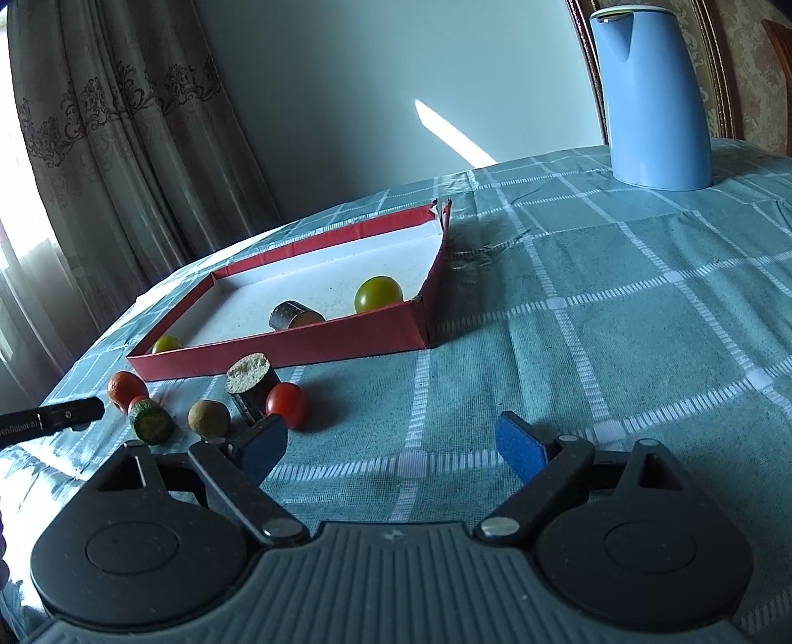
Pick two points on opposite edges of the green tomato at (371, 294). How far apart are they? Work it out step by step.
Actual span ≈ 3.2 cm
Edges: (355, 299), (399, 286)
Apparent span = √((399 - 355)² + (299 - 286)²) = 46 px
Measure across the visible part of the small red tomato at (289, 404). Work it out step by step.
Actual span ≈ 2.4 cm
Edges: (270, 392), (305, 415)
Apparent span = √((305 - 270)² + (415 - 392)²) = 42 px
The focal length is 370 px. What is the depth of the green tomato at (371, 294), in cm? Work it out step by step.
Depth = focal length · actual span / apparent span = 370 · 3.2 / 46 = 25.7 cm
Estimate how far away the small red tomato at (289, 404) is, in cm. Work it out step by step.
Depth = focal length · actual span / apparent span = 370 · 2.4 / 42 = 21.1 cm
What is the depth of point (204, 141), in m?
1.091
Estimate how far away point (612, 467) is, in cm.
7.9
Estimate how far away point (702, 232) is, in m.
0.225
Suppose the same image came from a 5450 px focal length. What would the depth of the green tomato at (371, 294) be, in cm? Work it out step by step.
Depth = focal length · actual span / apparent span = 5450 · 3.2 / 46 = 379.1 cm
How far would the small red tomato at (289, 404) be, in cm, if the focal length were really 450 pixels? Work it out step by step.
Depth = focal length · actual span / apparent span = 450 · 2.4 / 42 = 25.7 cm
